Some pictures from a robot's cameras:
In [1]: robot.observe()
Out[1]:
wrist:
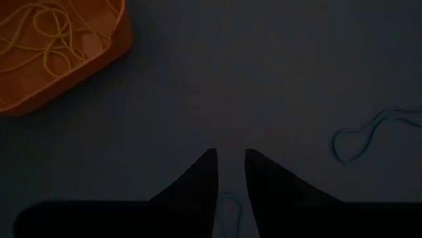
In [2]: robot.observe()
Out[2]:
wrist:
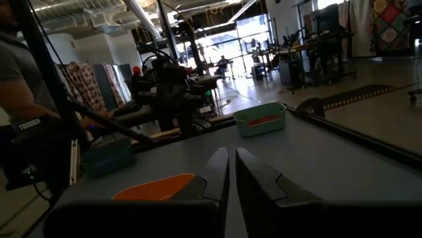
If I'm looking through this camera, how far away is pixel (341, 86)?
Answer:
Roughly 367.0 centimeters.
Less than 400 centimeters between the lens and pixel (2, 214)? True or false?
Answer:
True
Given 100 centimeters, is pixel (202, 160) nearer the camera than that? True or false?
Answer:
True
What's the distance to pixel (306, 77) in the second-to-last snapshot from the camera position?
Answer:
That's 22.1 centimeters.
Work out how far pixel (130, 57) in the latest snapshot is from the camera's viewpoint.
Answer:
Looks like 478.2 centimeters.
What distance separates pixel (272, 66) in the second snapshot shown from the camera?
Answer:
512.3 centimeters.
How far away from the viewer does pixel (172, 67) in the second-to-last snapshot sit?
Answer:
About 21.2 centimeters from the camera.
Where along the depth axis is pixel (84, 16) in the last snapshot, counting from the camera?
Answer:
Roughly 409.8 centimeters.
